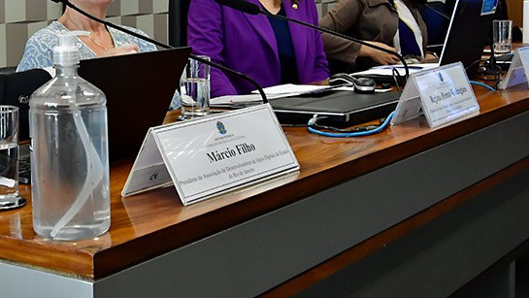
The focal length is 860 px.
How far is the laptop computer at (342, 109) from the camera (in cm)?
172.2
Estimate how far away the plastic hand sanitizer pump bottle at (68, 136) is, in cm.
94.0
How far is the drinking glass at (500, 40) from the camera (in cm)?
274.8
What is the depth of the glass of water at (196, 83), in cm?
164.8
